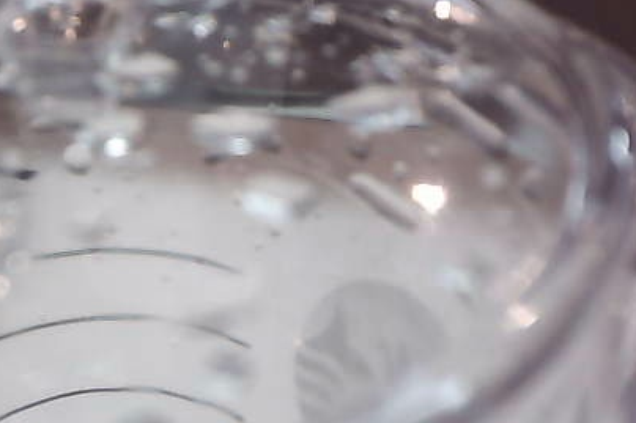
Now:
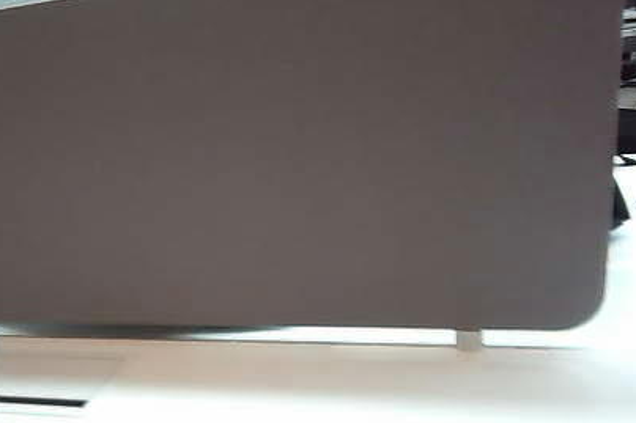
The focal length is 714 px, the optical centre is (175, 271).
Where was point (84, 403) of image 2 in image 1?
[35, 176]
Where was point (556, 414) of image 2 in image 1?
out of view
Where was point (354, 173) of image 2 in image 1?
out of view
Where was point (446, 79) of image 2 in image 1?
out of view
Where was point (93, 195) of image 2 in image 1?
out of view
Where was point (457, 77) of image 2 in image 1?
out of view
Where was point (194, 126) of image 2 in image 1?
out of view
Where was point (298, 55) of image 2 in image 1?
out of view
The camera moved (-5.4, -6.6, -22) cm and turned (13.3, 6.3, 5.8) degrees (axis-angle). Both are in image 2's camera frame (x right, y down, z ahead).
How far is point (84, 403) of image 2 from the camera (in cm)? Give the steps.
In image 1: (35, 176)
Lens distortion: small
Corrected for the turn = (35, 176) rotated by (-13.3, -6.3, -5.8) degrees = (-49, 361)
Disparity in x = -49 − 84 = -133 px
Pixels from centre = -49 − 175 = -224 px
Depth = (focal length × move right − pixels from centre × move ahead) ÷ disparity = (714 × (-5.4) − (-224) × (-22)) ÷ (-133) = (-3855.6 − 4928) ÷ (-133) = -8783.6 ÷ (-133) = 66.0 cm
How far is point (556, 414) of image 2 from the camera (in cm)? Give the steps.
In image 1: out of view, so can't triangulate
Depth ≈ 54.2 cm
